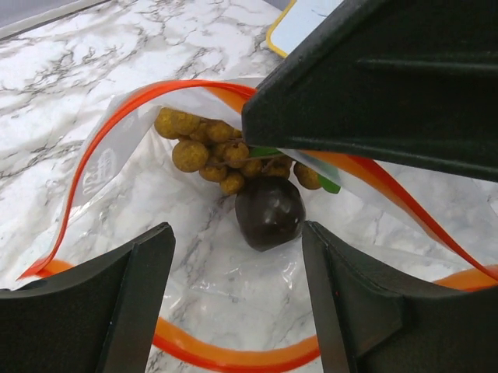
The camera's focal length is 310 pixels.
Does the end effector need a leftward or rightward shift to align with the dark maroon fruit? Right.
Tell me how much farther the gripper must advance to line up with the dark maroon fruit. ~6.0 centimeters.
